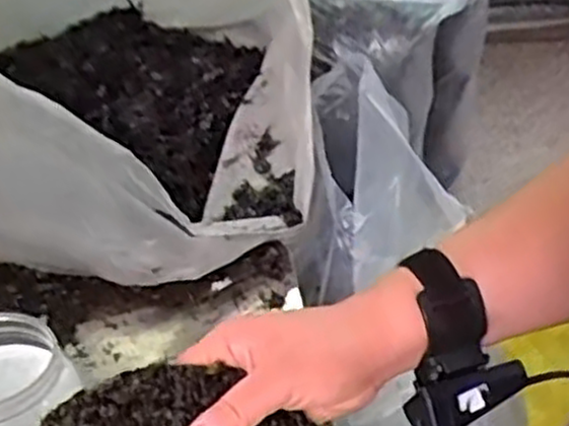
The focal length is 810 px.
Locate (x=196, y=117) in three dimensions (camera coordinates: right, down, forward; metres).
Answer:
(-0.124, -0.133, 1.155)

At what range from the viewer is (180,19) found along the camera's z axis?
1.429 m

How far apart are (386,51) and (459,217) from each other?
467mm

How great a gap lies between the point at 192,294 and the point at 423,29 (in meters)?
0.609

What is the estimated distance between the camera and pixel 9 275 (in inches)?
39.17

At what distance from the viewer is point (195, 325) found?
0.952 metres

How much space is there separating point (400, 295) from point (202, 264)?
21.49 inches

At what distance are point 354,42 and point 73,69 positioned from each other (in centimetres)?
43.9

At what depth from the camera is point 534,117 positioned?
8.366 ft

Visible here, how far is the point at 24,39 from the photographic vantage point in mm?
1401

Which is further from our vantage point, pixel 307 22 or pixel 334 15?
pixel 334 15

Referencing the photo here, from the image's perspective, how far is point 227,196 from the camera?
1.038m

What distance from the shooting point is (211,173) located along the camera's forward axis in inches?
42.58

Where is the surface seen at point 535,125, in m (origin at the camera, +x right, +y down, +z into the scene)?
(0.776, -0.269, 2.521)

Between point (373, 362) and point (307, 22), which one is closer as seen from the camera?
point (373, 362)

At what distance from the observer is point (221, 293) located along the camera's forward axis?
38.86 inches

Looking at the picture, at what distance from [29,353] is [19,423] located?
0.102 metres

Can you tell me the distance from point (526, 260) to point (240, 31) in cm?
98.3

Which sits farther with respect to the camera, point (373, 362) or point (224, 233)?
point (224, 233)

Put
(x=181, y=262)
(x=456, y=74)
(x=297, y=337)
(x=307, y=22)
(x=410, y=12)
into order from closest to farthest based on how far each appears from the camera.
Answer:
(x=297, y=337) < (x=181, y=262) < (x=307, y=22) < (x=410, y=12) < (x=456, y=74)

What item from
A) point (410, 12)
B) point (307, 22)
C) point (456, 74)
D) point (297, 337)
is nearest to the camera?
point (297, 337)

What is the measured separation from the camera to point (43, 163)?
3.088 ft

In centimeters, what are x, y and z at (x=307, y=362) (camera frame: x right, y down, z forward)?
(1.2, 7.7, 40.9)
